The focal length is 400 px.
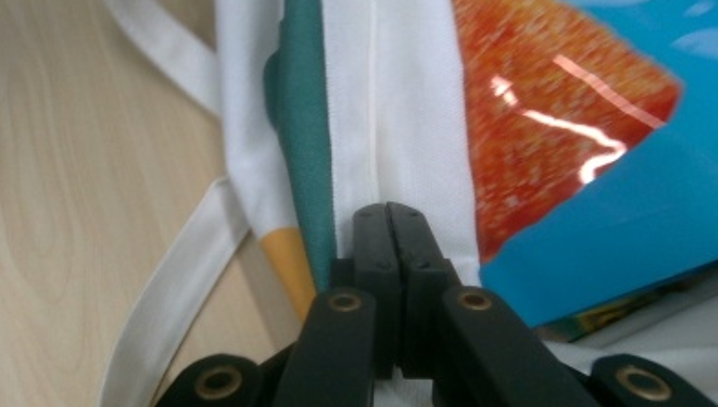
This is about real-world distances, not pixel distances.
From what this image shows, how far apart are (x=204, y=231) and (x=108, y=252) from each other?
0.140ft

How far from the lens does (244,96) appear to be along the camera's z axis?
0.530 feet

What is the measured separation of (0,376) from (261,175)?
0.437 feet

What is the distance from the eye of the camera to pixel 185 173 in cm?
19.1

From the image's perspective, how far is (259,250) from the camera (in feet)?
0.59

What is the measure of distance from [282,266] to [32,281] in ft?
0.39

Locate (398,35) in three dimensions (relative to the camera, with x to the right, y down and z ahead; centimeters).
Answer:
(1.2, -5.0, 12.1)

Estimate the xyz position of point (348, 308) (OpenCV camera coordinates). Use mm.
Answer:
(-2, 18, 68)

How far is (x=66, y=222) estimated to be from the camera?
0.18 m

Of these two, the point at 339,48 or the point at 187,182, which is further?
the point at 187,182

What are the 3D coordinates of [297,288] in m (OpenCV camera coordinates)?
(-0.021, 0.030, 0.137)

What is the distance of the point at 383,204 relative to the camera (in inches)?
4.39

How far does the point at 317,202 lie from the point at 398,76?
1.82 inches

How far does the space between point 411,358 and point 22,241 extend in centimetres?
19.0

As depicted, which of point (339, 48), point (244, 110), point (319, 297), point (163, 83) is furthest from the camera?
point (163, 83)

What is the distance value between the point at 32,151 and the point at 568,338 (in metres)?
0.26

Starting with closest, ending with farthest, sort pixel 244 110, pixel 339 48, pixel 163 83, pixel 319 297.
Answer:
1. pixel 319 297
2. pixel 339 48
3. pixel 244 110
4. pixel 163 83

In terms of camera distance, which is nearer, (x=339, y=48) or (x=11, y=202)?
(x=339, y=48)

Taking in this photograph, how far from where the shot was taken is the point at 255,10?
0.16 meters

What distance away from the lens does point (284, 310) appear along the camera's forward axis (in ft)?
0.56

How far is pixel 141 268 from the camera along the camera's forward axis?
173 mm

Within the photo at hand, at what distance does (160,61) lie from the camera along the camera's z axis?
200mm

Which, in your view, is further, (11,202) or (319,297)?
(11,202)
